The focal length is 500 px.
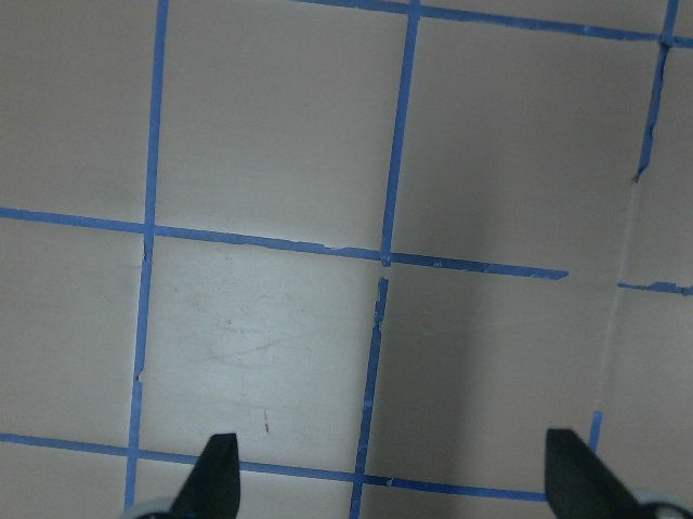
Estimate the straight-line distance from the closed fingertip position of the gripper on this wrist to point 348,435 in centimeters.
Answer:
38.9

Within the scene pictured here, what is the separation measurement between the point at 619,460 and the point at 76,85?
0.68 metres

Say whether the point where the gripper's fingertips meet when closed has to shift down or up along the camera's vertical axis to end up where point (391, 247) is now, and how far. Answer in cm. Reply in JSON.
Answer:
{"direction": "up", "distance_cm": 7.0}

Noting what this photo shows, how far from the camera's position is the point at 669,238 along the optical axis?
0.51 meters

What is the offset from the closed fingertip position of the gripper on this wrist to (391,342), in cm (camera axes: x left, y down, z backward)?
(-3.0, 2.8, -35.6)

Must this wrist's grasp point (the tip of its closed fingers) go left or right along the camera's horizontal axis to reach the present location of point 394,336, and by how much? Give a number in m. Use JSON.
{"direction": "right", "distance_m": 0.033}

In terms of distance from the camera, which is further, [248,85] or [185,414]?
[185,414]

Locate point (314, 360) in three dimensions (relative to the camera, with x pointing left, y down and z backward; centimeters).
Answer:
(3.8, 10.6, -51.9)

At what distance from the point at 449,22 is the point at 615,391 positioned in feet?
1.35

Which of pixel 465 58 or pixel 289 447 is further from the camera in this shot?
pixel 289 447

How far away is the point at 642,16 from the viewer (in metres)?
0.48

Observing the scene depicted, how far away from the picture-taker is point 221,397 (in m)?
0.52

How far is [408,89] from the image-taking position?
49.0 centimetres

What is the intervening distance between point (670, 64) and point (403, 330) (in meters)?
0.37

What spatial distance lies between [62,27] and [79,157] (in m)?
0.12

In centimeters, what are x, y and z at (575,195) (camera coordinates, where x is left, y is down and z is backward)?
(-22.5, -6.4, -50.2)

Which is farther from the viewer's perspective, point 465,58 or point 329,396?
point 329,396

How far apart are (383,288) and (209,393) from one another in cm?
21.2

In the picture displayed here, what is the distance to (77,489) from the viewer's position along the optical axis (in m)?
0.53

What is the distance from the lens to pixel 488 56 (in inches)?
19.17

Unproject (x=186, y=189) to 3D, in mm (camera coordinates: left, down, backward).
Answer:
(164, -69, -500)

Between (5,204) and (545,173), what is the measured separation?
0.54 metres

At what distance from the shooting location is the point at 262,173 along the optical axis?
498 mm

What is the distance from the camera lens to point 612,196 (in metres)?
0.50

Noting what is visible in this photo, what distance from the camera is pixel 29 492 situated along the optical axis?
53.4cm
